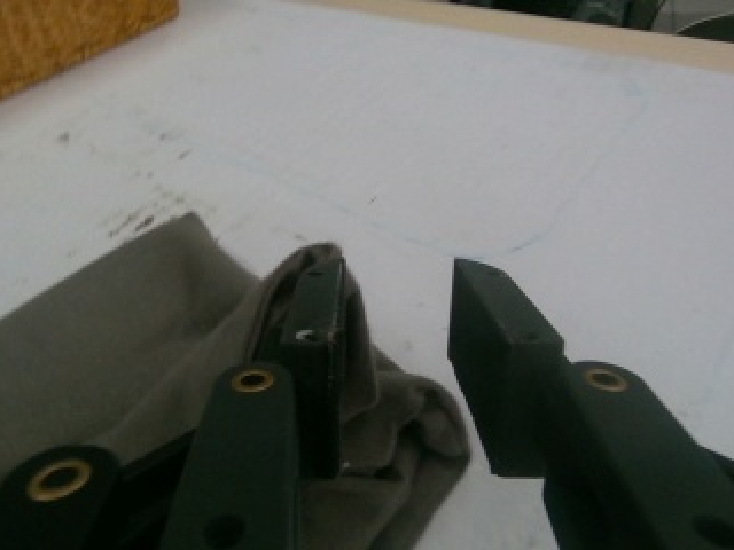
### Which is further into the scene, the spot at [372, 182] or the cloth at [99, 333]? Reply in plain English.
Of the spot at [372, 182] and the cloth at [99, 333], the more distant from the viewpoint is the spot at [372, 182].

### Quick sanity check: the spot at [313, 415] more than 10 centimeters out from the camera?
No.

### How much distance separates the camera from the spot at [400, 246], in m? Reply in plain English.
The camera is separated from the spot at [400, 246] by 0.212 meters.

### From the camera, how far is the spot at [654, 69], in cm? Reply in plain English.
In this image, the depth of the spot at [654, 69] is roughly 28.7 centimeters.

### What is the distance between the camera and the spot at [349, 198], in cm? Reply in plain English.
The range from the camera to the spot at [349, 198] is 24.0 centimeters.

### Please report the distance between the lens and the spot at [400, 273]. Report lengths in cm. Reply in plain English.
From where the picture was taken, the spot at [400, 273] is about 20.1 centimeters away.

